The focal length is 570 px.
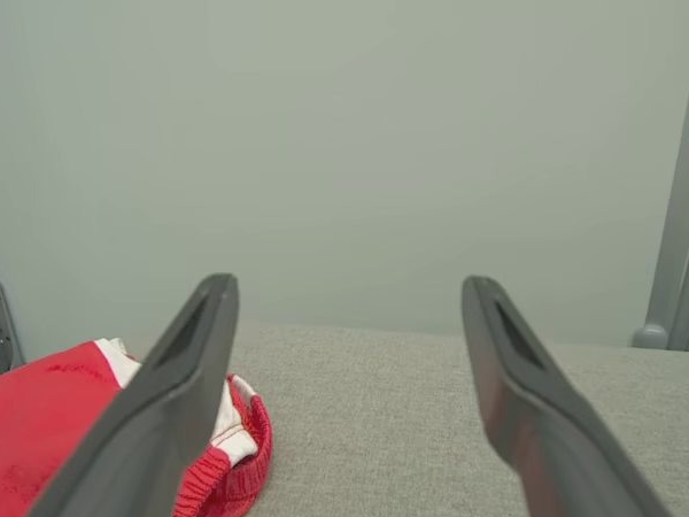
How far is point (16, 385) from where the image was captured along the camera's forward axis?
1.052 ft

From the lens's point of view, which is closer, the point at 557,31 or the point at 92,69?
the point at 557,31

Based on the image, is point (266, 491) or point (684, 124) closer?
point (266, 491)

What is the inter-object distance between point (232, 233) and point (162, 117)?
0.570 ft

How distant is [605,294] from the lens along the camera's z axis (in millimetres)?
694

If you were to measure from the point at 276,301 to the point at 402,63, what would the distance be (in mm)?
356

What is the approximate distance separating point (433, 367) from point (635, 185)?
15.56 inches

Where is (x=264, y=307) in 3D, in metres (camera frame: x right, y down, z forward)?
(-0.113, 0.069, 0.790)

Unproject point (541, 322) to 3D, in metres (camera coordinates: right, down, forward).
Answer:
(0.249, 0.081, 0.719)

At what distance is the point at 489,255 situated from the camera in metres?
0.702

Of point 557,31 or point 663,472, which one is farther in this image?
point 557,31

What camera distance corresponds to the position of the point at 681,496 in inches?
10.73

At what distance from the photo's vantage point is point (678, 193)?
63.5 cm

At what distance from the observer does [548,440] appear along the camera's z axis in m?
0.076

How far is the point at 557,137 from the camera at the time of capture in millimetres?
637

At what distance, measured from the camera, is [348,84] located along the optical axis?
0.658 m

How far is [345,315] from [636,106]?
1.403ft
